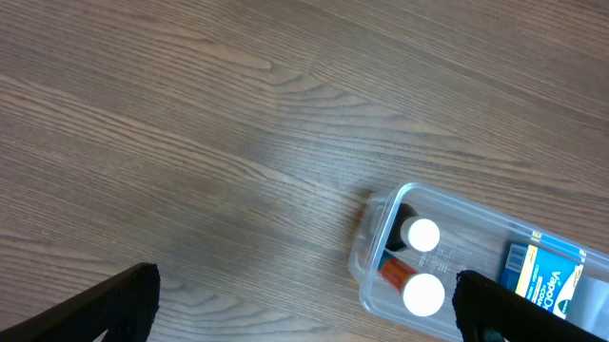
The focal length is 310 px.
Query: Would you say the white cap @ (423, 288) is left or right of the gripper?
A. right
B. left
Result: A. right
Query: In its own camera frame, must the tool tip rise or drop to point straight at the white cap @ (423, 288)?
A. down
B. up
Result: A. down
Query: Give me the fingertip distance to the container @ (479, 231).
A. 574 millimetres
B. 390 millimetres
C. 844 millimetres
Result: B. 390 millimetres
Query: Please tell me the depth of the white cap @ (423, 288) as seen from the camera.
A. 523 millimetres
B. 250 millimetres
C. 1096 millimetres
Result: B. 250 millimetres
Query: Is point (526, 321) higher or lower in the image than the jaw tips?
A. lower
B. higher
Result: A. lower
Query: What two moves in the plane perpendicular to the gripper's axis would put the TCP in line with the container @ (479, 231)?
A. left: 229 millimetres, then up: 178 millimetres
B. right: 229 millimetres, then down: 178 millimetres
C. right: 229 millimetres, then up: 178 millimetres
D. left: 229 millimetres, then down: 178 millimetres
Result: B. right: 229 millimetres, then down: 178 millimetres
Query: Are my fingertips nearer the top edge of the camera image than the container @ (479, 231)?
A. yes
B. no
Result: B. no
